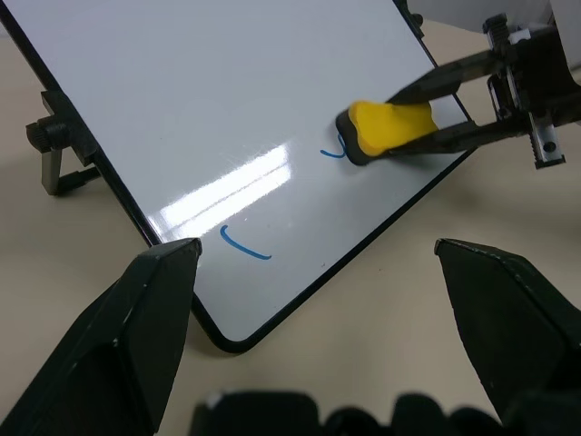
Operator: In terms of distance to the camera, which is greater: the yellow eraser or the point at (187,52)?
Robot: the yellow eraser
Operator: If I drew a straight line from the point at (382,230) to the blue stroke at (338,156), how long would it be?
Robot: 5.2 cm
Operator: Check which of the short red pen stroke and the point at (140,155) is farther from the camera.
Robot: not visible
